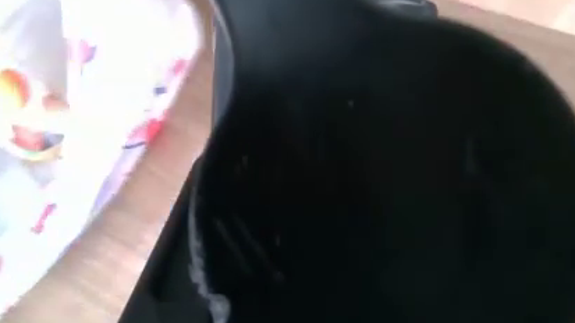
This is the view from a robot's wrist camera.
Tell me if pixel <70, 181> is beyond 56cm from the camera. nope
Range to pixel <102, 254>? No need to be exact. about 38cm
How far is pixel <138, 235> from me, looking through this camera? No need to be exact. about 39cm
